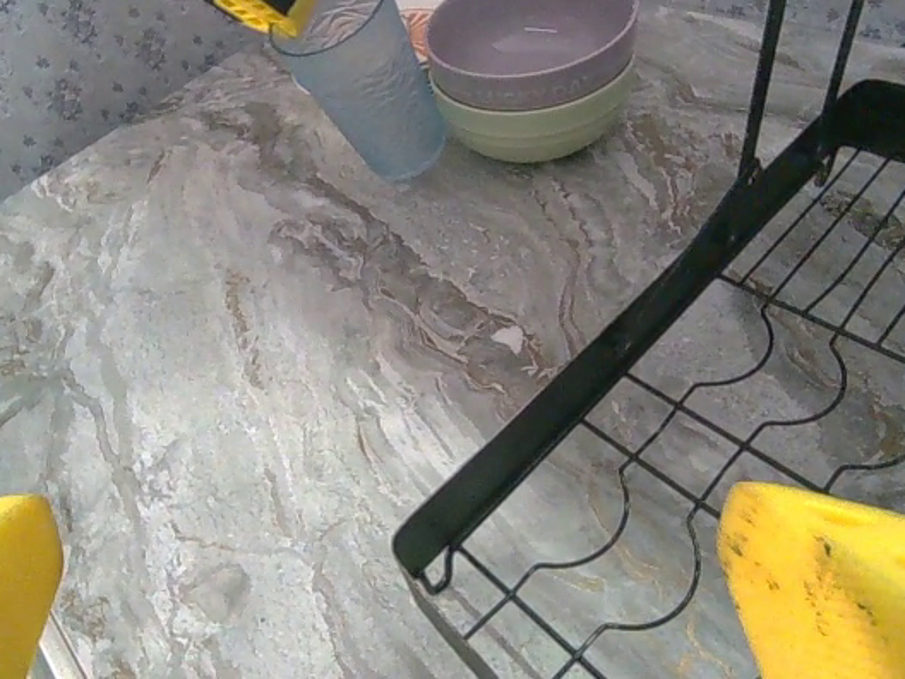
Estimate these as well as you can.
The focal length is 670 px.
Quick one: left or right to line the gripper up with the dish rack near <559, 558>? right
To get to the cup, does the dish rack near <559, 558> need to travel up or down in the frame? up
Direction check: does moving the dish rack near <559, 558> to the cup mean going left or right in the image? left
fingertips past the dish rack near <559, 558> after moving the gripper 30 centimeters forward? Yes.
